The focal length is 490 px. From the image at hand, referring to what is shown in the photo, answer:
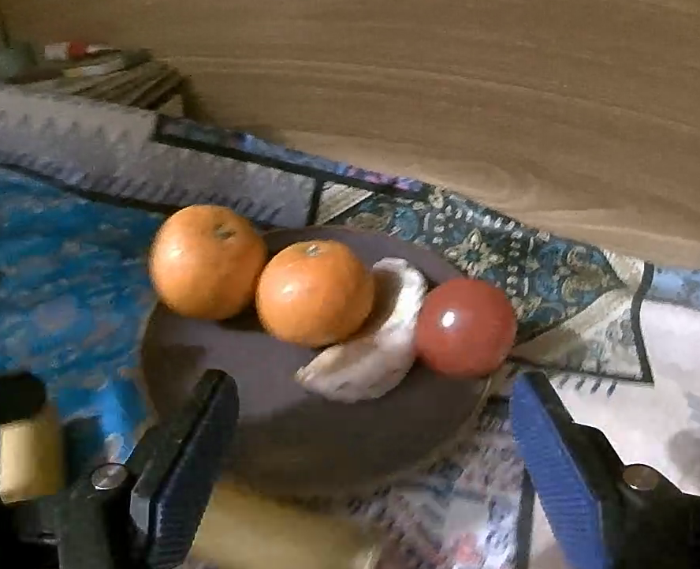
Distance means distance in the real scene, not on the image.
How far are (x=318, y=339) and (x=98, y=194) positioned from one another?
17.6 cm

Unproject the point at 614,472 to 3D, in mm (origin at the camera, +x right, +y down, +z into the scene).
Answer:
(43, 31, 67)

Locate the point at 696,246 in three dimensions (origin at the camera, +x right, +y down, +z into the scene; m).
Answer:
(0.243, -0.024, 0.279)

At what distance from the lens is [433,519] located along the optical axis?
19.4cm

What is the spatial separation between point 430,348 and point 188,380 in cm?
12.6

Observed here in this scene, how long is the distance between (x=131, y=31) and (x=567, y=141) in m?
0.34

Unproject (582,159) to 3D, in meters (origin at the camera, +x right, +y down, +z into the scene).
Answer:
(0.148, -0.079, 0.279)

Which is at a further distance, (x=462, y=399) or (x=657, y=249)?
(x=657, y=249)

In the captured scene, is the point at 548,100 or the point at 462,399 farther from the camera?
the point at 548,100

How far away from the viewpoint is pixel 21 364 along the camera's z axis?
258 millimetres

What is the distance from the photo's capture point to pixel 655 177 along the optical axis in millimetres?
265

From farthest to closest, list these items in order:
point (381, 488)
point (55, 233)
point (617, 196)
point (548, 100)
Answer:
point (55, 233) > point (617, 196) > point (548, 100) > point (381, 488)

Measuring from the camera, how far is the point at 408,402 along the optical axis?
0.24 meters

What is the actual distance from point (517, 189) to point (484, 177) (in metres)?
0.02

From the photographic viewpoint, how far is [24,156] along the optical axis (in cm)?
25.6

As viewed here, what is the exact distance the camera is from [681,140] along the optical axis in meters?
0.24

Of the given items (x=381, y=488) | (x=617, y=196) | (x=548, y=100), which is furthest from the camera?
(x=617, y=196)

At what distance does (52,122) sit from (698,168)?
0.41m

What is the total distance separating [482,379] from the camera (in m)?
0.23

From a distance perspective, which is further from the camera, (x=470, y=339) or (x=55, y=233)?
(x=55, y=233)

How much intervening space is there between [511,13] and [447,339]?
18.8cm

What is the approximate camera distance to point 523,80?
0.26m

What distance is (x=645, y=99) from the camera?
23.7 centimetres
